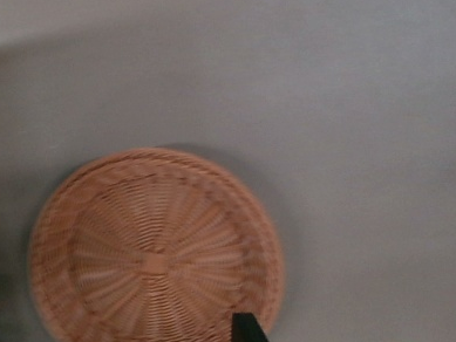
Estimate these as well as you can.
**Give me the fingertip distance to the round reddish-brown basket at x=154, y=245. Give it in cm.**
39.4 cm

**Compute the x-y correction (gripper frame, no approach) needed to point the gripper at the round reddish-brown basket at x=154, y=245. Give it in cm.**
right by 0.5 cm and down by 10.8 cm

